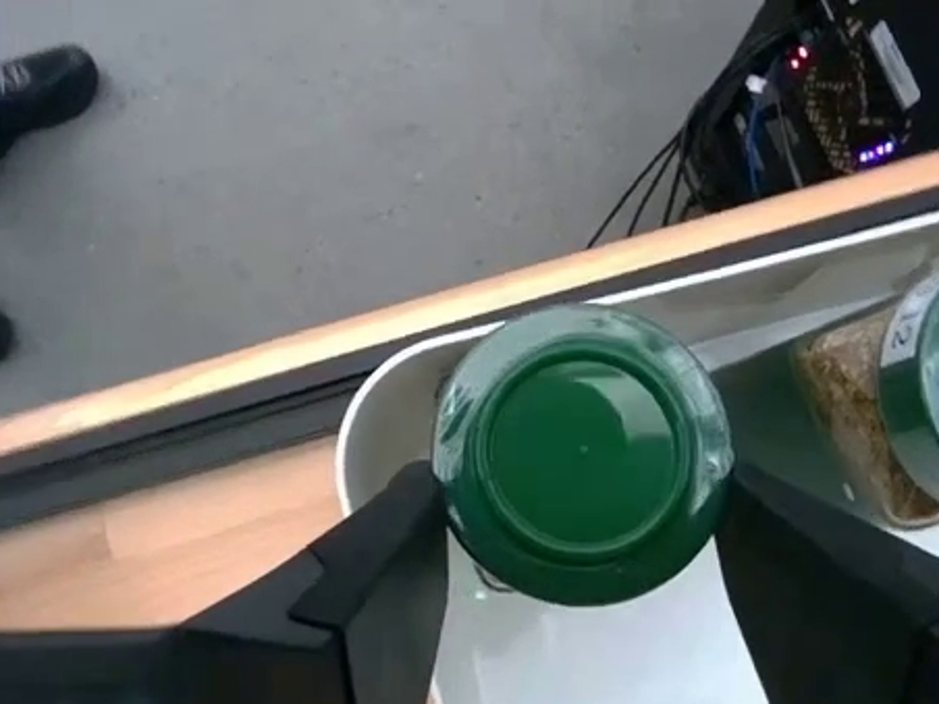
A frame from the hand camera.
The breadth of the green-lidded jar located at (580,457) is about 4.1 cm.
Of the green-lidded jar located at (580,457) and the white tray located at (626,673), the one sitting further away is the white tray.
